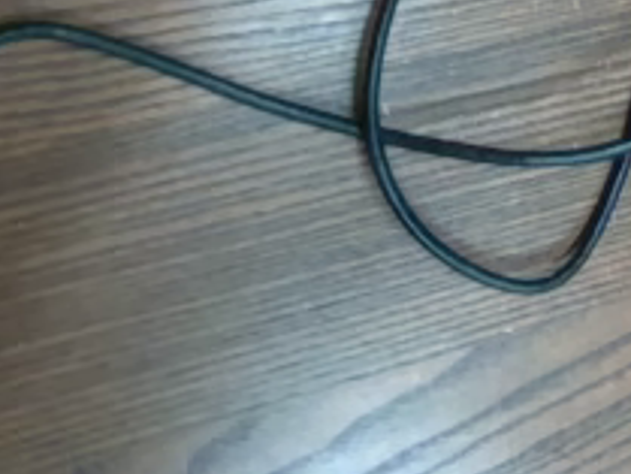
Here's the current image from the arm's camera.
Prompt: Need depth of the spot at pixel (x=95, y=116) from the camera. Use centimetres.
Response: 27.4 cm.

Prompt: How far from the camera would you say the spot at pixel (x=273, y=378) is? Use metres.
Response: The depth is 0.299 m.

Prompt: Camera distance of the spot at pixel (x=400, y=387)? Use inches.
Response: The depth is 12.0 in.

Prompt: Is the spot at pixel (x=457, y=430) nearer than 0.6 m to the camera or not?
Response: Yes.

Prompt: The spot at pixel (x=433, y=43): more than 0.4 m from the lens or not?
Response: No.

